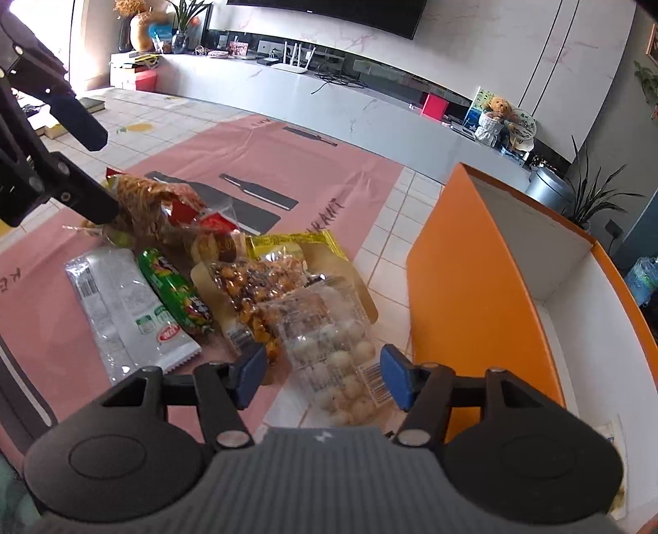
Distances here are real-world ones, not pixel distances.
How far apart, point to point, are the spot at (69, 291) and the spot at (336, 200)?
Roughly 28.9 centimetres in a straight line.
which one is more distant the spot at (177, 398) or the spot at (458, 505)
The spot at (177, 398) is further.
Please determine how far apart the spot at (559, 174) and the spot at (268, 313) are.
approx 198.6 centimetres
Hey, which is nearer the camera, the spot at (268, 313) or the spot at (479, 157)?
The spot at (268, 313), by the look of it.
